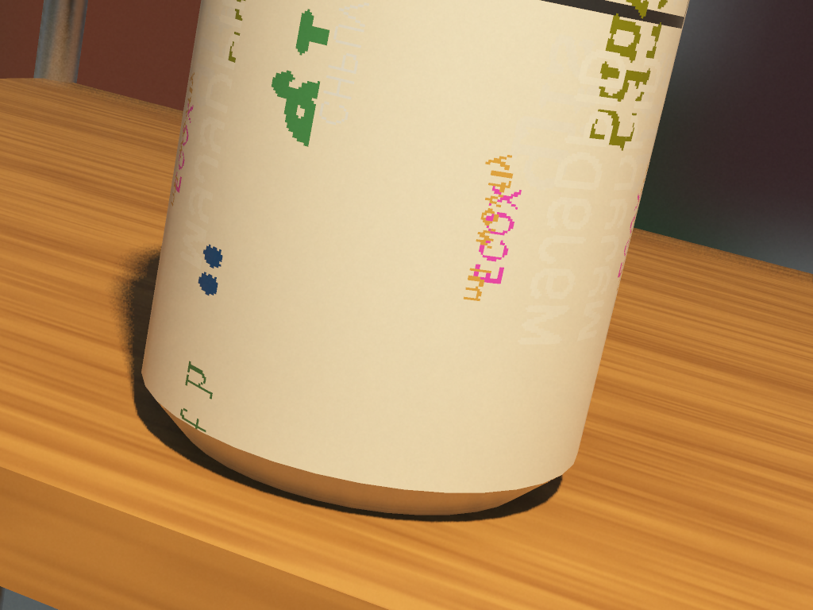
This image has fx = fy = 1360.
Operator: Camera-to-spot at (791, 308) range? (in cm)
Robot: 37.2
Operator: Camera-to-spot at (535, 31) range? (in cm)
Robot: 15.8
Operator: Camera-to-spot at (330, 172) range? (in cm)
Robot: 16.2
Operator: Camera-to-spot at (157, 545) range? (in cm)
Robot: 16.1
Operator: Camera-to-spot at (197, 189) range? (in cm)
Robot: 17.6
